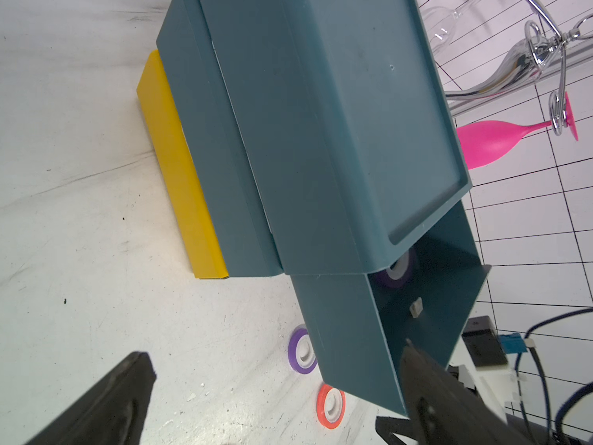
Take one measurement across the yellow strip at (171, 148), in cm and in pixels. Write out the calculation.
Real size: about 19.6 cm
Endpoints: (145, 66), (212, 278)
Apparent size = sqrt((212 - 145)^2 + (278 - 66)^2) = 222 px
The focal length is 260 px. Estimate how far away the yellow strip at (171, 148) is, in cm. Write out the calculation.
Distance from the camera = focal length * real size / apparent size = 260 * 19.6 / 222 = 23.0 cm
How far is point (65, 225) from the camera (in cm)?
23.2
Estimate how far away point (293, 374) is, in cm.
36.3
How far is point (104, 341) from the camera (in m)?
0.23
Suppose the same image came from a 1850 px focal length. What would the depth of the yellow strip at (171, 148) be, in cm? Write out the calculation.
Distance from the camera = focal length * real size / apparent size = 1850 * 19.6 / 222 = 163.3 cm
